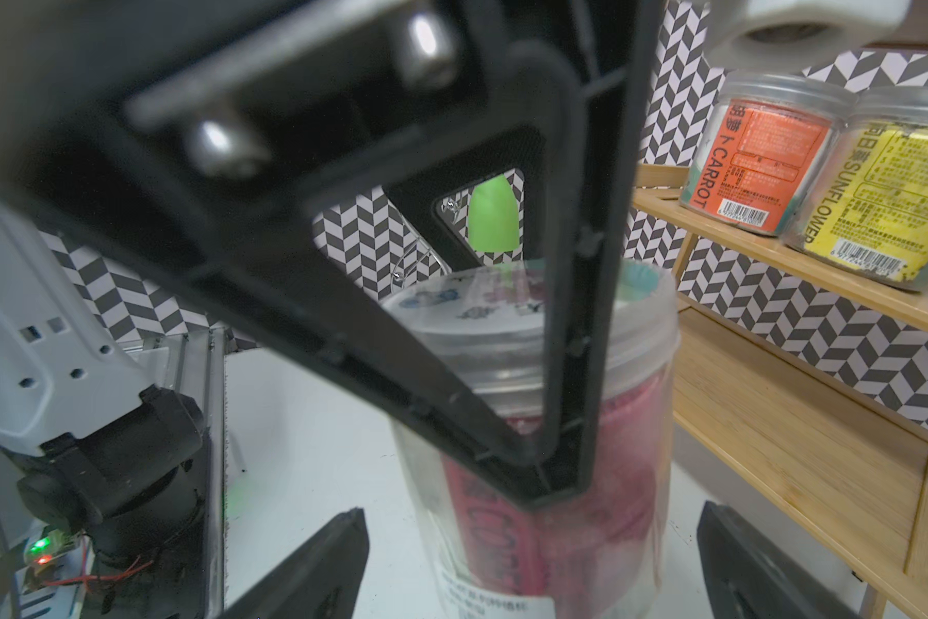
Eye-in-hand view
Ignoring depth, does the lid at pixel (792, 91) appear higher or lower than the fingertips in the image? Higher
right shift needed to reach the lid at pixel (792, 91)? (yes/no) Yes
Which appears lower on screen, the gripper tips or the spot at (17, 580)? The spot at (17, 580)
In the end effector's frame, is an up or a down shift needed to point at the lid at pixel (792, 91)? Up
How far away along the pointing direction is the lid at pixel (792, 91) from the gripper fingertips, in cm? 18.2 centimetres
